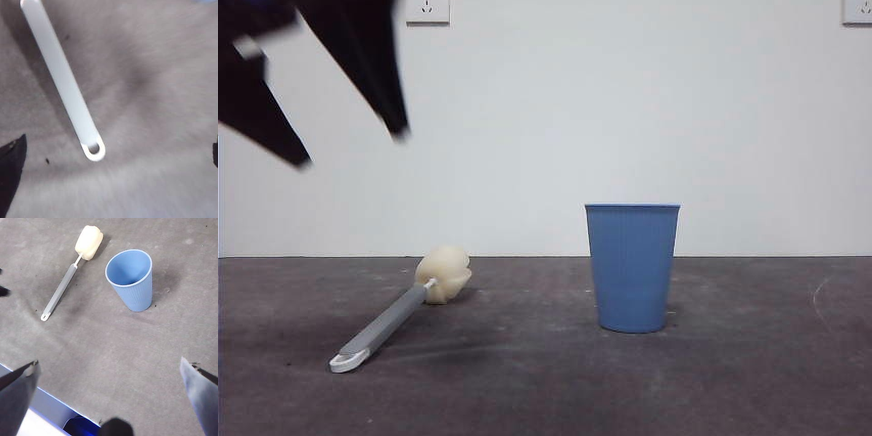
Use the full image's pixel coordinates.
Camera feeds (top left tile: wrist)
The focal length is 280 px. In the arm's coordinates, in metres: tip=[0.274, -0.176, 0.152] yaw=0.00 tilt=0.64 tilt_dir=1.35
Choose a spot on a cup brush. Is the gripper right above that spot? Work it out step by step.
Cup brush: pixel (59, 72)
Where the gripper would land: (99, 154)
Error right in the picture ≈ -0.038 m
Error up in the picture ≈ 0.074 m
Picture right, in the arm's axes = (cos(yaw), sin(yaw)) = (cos(0.00), sin(0.00)) = (1.000, 0.000)
Picture up, in the arm's axes = (-sin(yaw), cos(yaw)) = (0.000, 1.000)
Move = error right * picture right + error up * picture up = -0.038 * (1.000, 0.000) + 0.074 * (0.000, 1.000) = (-0.038, 0.074) m
Target = tip + move = (0.274, -0.176) + (-0.038, 0.074) = (0.236, -0.102) m
Length of the move = sqrt((-0.038)^2 + 0.074^2) = 0.083 m
Lined up (within 0.02 m)? 0.083 >= 0.02, so no
